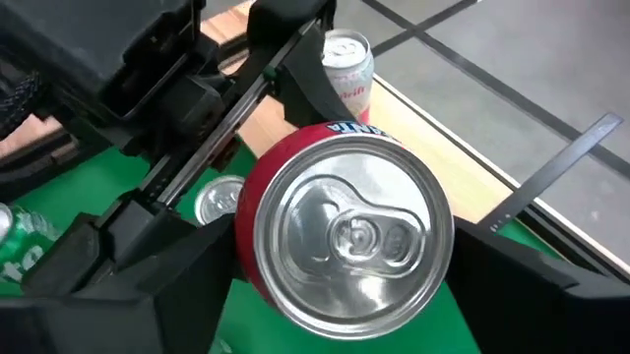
Sliding the green can @ [30, 234] away from the silver lid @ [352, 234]? Push it right or left, as the camera sees it? left
In a depth image where larger numbers mean farther from the camera, which would have the smaller value, the pale can @ [346, 59] or the silver lid? the silver lid
Pulled directly away from the camera, would the silver lid lead the way ahead of the pale can @ [346, 59]? no
Would shifting the green can @ [30, 234] to the right, in the camera's view, reduce its clearance from the silver lid? yes
Starting a slow downward pan at the top of the picture, which would a viewer see before the other: the pale can @ [346, 59] or the green can @ [30, 234]? the pale can
